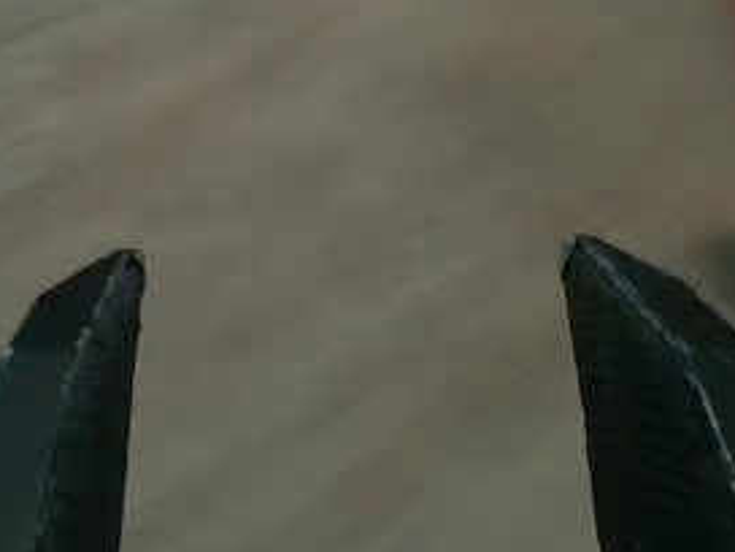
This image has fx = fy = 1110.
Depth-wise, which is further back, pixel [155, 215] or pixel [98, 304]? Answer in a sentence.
Pixel [155, 215] sits farther back.

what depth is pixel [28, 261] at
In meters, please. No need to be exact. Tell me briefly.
Somewhere near 0.36 meters.

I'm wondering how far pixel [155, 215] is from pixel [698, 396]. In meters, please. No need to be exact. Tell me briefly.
0.32 meters or so.

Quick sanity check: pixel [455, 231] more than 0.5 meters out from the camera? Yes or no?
No

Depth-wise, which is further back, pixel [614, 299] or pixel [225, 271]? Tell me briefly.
Looks like pixel [225, 271].

